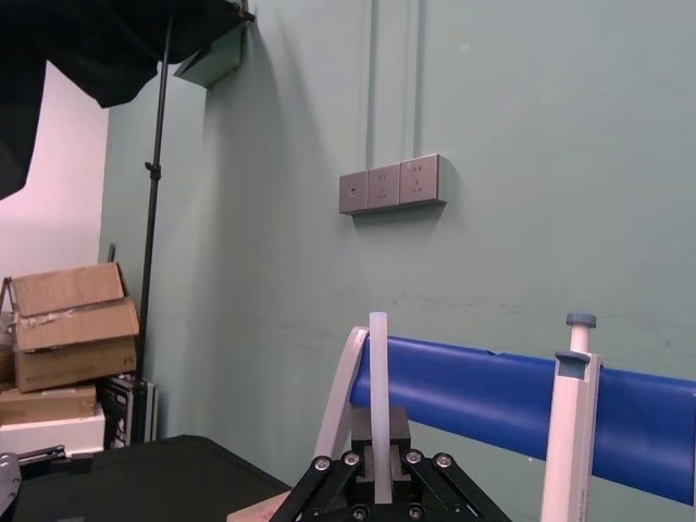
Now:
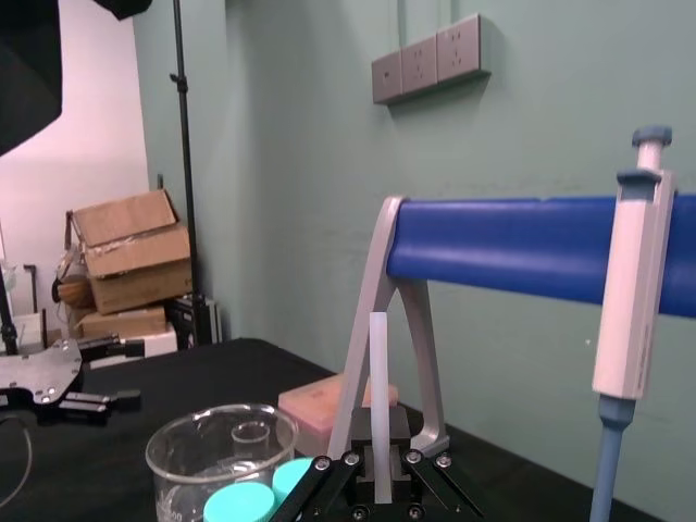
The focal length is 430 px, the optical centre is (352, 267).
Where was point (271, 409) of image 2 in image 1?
out of view
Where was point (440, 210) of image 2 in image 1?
[404, 348]
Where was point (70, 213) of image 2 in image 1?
[8, 280]
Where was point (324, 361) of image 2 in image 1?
[267, 459]
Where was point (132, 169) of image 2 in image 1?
[83, 236]
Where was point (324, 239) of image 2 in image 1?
[279, 332]
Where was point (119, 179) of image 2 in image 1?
[67, 246]
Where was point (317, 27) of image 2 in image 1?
[291, 137]
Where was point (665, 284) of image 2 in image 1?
[595, 448]
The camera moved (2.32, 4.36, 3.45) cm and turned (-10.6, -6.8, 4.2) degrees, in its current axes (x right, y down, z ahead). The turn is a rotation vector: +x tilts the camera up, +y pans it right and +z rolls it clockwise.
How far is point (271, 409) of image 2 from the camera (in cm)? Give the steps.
Match in image 1: out of view, so can't triangulate
Estimated depth ≈ 31.1 cm
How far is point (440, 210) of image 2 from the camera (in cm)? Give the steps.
Match in image 1: (404, 348)
Lens distortion: small
Corrected for the turn = (404, 348) rotated by (10.6, 6.8, -4.2) degrees = (459, 262)
Parallax in y = 262 - 210 = 52 px
Pixels from centre = 262 - 267 = -5 px
Depth = (focal length · move down - pixels from centre · move ahead) / parallax = (430 · 4.36 - (-5) · 3.45) / 52 = (1874.8 - (-17.25)) / 52 = 1892.05 / 52 = 36.4 cm
